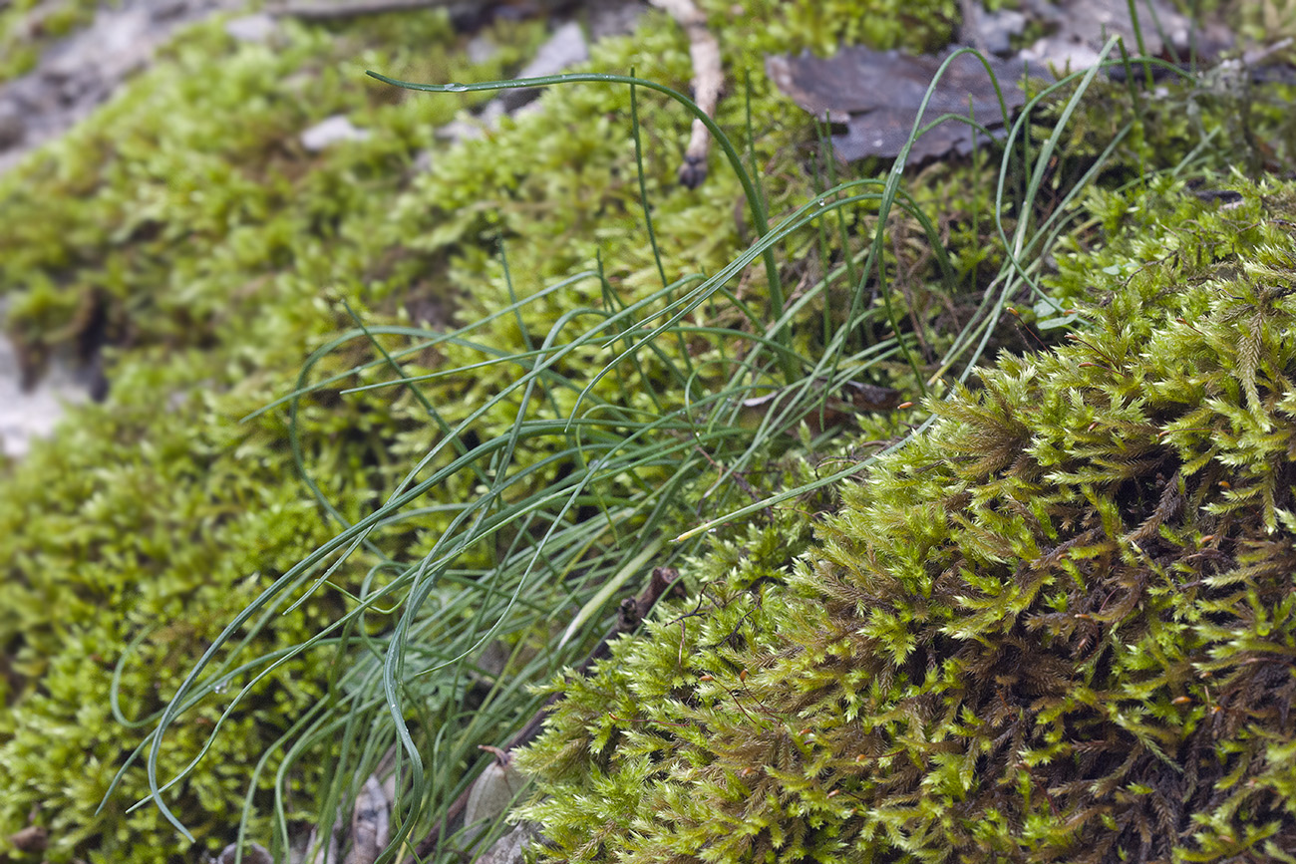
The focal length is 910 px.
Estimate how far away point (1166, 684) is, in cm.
14.3
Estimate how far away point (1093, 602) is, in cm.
15.1
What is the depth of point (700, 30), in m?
0.27
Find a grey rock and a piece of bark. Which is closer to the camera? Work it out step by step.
Grey rock: pixel (548, 63), depth: about 31.2 cm
Piece of bark: pixel (898, 98), depth: about 24.1 cm
Compare the depths: 24.1 < 31.2
Closer: piece of bark
